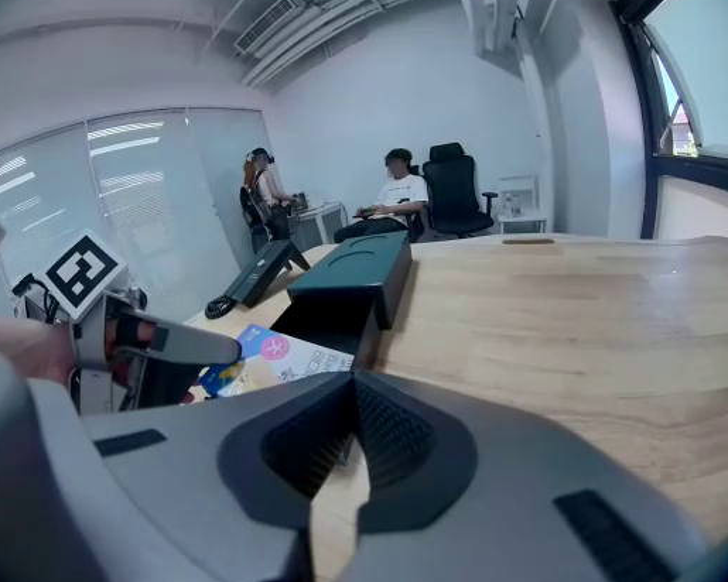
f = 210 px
Tell me the distance from the camera to the spot at pixel <320, 149>.
[A] 0.39 m
[B] 2.40 m
[C] 1.32 m
[D] 0.72 m
[B] 2.40 m

Find the depth of the spot at pixel <284, 175>.
[A] 14.93 m
[B] 4.94 m
[C] 8.59 m
[D] 2.84 m
[D] 2.84 m

From the camera, how far is the spot at pixel <293, 113>?
[A] 3.64 m
[B] 2.28 m
[B] 2.28 m

Does the spot at pixel <478, 393> appear closer to the camera than the spot at pixel <317, 182> in this picture?
[A] No
[B] Yes
[B] Yes

